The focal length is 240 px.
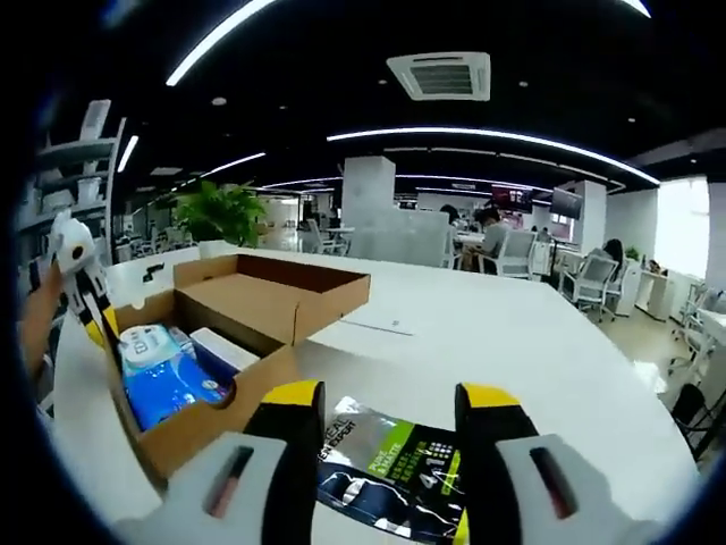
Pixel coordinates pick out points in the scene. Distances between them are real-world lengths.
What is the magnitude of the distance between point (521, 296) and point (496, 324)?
0.266 meters

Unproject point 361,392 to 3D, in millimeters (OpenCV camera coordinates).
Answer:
(-25, 134, 256)

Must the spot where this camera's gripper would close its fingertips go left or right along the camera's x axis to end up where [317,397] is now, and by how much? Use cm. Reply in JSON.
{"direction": "left", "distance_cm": 3.9}

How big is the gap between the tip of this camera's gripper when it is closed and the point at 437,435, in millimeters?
121

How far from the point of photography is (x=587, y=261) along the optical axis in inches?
71.55

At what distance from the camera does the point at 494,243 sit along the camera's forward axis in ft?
7.861

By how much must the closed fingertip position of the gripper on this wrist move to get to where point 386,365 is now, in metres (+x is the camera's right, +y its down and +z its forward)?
(-0.007, 0.065, 0.187)

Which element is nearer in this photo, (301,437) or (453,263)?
(301,437)

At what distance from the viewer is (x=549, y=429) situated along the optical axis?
17.3 centimetres

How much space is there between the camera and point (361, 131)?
356.9cm

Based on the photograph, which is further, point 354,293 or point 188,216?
point 188,216

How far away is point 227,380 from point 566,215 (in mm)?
3782

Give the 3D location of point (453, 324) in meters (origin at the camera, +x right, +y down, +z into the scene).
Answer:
(0.139, 0.093, 0.456)

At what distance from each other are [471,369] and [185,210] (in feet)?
2.867

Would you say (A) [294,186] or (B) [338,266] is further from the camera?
(A) [294,186]

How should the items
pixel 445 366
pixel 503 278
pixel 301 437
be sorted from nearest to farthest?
1. pixel 301 437
2. pixel 445 366
3. pixel 503 278

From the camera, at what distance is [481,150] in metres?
4.291

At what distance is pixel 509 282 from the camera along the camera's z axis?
80.7 centimetres

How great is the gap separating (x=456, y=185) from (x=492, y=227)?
10.008 ft

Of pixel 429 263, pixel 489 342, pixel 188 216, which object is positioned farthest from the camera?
pixel 429 263

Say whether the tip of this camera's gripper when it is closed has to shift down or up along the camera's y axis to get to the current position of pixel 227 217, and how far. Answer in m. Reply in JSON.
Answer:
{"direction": "up", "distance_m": 0.249}

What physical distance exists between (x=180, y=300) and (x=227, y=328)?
149 mm

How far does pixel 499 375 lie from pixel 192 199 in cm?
90.8

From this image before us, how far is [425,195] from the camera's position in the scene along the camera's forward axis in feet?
16.717

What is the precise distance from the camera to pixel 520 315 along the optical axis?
1.642 ft

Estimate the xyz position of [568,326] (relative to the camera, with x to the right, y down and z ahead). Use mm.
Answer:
(433, 114, 426)

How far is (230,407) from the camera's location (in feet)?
0.394
